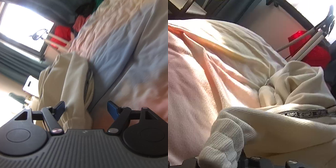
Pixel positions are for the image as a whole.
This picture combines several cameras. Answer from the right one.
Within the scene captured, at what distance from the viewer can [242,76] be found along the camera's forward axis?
0.37 m

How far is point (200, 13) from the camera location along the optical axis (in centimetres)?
131.0

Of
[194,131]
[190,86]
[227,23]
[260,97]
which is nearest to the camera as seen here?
[194,131]

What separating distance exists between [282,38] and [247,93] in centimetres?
149.5

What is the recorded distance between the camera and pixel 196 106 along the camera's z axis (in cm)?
21.8

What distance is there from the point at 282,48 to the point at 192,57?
1.05 metres

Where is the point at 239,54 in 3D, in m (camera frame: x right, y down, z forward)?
(-0.030, -0.075, 0.421)

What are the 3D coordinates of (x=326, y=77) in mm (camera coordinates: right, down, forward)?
(746, -89, 1590)

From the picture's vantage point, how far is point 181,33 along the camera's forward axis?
1.049ft

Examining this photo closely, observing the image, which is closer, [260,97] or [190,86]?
[190,86]

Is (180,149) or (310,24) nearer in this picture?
(180,149)

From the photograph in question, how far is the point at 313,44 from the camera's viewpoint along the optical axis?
1.29 m

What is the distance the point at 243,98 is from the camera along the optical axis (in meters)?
0.32

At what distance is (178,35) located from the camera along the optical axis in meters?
0.32

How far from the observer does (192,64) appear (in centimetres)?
27.3

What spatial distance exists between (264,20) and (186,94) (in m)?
1.66

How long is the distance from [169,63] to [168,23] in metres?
0.14
